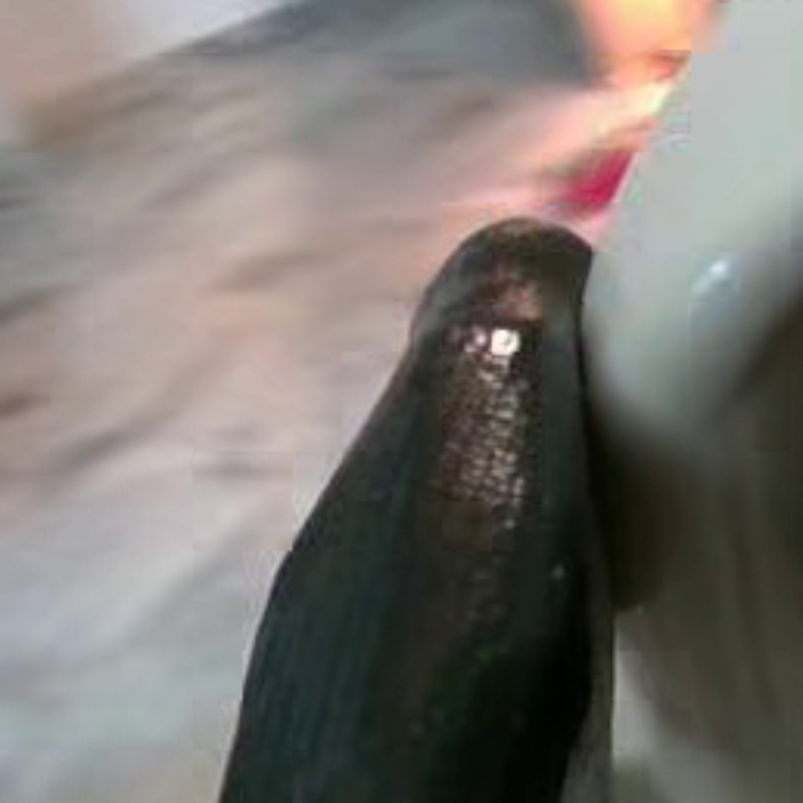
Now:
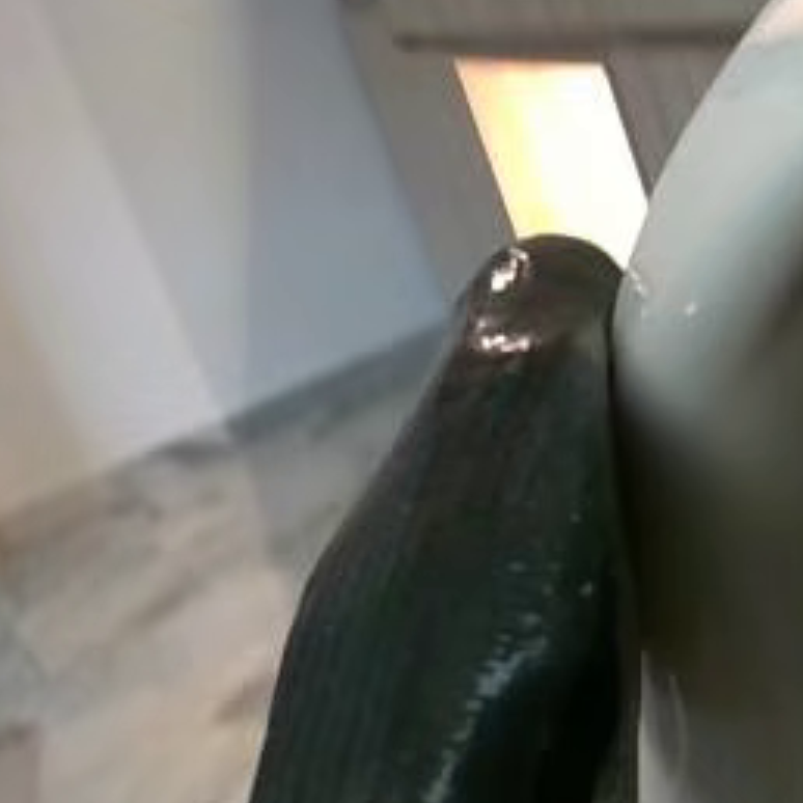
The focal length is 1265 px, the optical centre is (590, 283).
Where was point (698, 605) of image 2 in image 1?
on the gripper
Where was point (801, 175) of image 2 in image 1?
moved
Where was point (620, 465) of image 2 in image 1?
on the gripper
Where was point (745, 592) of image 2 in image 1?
on the gripper
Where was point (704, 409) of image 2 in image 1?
moved
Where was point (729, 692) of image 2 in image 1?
on the gripper
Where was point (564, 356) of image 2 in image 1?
on the gripper
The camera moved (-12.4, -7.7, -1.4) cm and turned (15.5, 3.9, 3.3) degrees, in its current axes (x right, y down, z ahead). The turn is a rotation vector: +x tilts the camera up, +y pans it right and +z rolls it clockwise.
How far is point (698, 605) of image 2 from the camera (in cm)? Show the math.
In image 1: it moves with the camera, so can't triangulate
Depth ≈ 7.9 cm
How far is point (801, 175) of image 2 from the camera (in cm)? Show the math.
In image 1: it moved, so can't triangulate
Depth ≈ 6.7 cm
